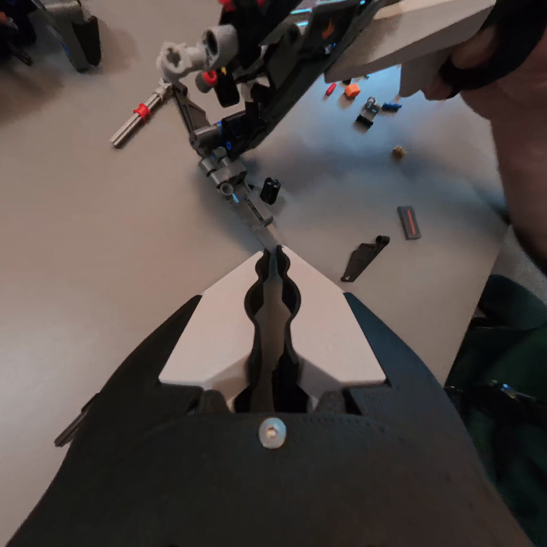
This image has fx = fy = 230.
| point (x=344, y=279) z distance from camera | 6.9 inches |
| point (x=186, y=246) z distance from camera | 5.7 inches |
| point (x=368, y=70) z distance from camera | 4.2 inches |
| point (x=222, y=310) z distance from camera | 3.4 inches |
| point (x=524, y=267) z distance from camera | 60.8 inches |
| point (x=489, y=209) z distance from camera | 10.4 inches |
